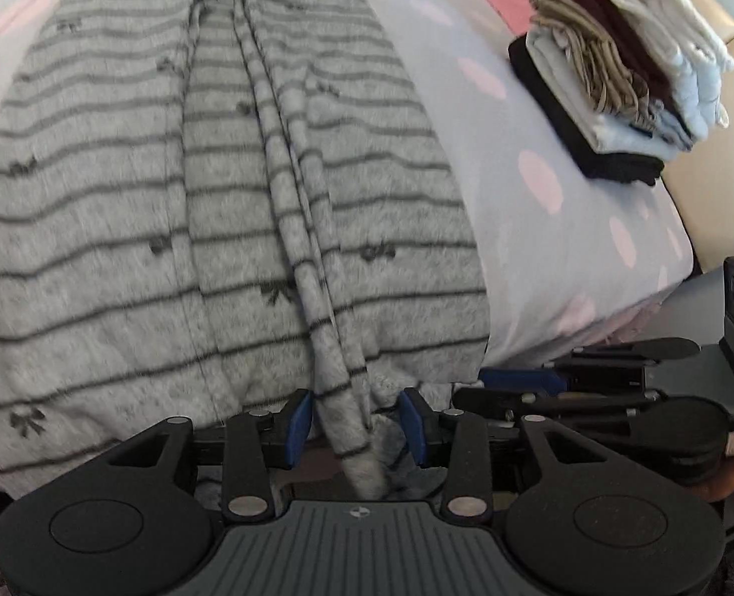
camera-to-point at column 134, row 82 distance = 14.2cm
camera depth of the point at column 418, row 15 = 37.1cm
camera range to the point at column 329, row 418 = 15.3cm
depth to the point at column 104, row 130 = 12.8cm
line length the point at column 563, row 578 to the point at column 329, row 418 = 12.3cm
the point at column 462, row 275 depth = 21.2cm
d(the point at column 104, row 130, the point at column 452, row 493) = 19.0cm
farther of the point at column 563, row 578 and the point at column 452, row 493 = The point at column 452, row 493
